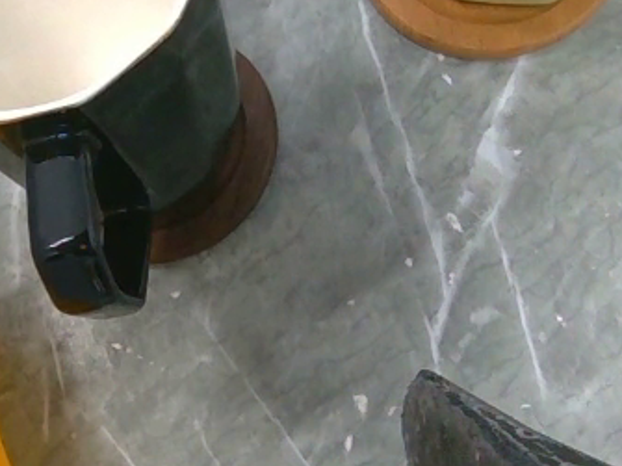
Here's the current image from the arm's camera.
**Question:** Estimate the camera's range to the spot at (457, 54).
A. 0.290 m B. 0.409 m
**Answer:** A

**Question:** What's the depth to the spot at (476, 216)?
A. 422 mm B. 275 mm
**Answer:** B

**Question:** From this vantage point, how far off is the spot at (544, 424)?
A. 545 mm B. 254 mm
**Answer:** B

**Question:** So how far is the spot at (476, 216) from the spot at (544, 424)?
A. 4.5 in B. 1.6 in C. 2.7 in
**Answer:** C

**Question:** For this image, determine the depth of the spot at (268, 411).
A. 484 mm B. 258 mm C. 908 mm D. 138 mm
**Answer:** B

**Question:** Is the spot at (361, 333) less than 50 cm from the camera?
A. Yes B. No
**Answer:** A

